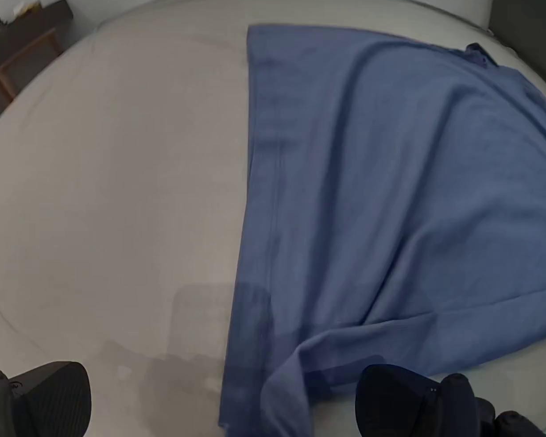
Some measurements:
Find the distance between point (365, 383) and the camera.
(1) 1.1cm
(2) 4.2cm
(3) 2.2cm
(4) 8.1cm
(4)

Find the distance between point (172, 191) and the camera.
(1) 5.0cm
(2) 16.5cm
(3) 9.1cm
(2)

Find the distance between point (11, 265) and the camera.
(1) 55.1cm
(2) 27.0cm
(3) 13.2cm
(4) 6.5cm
(3)

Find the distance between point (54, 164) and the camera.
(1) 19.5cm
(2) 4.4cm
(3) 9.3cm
(1)

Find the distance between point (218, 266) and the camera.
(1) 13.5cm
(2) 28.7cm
(1)

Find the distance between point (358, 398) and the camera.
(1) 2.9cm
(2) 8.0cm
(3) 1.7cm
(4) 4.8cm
(2)

